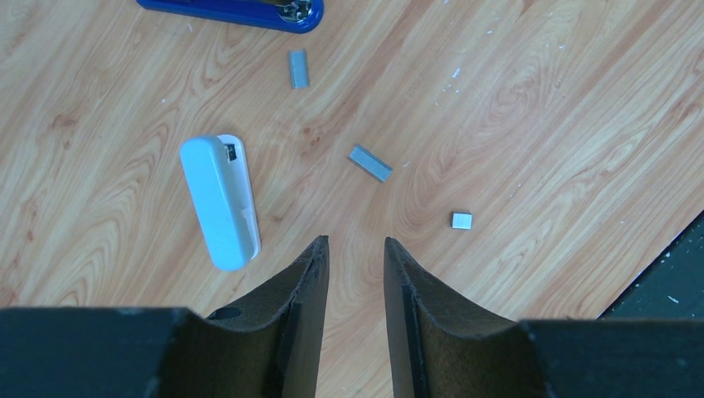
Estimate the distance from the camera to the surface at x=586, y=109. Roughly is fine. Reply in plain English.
About 0.27 m.
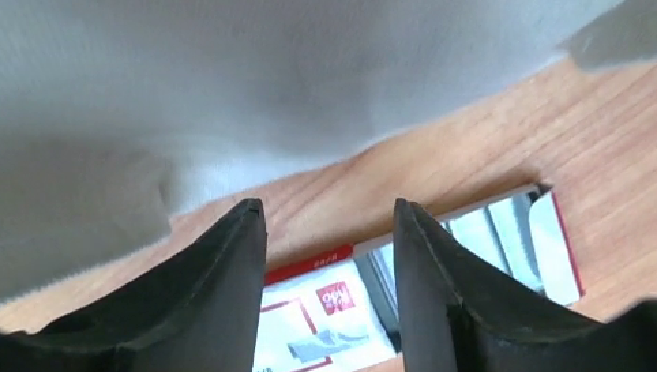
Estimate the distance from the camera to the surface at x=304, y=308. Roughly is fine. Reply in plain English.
About 0.19 m.
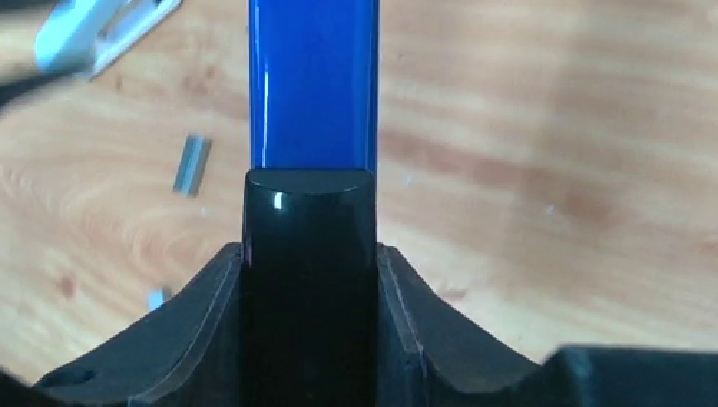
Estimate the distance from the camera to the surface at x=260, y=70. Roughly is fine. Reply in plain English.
About 0.13 m.
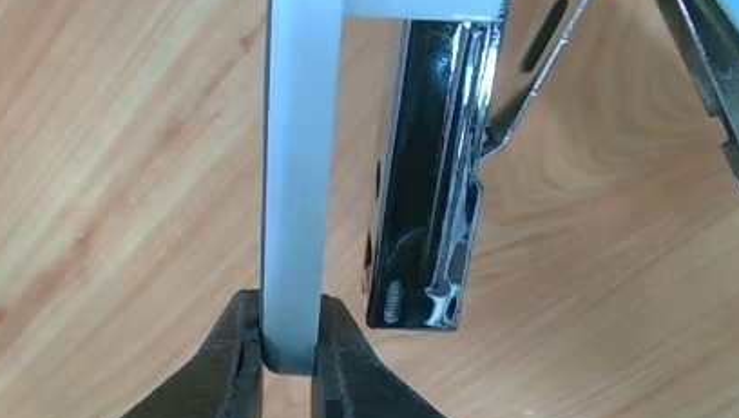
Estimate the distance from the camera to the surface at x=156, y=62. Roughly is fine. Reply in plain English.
About 0.23 m.
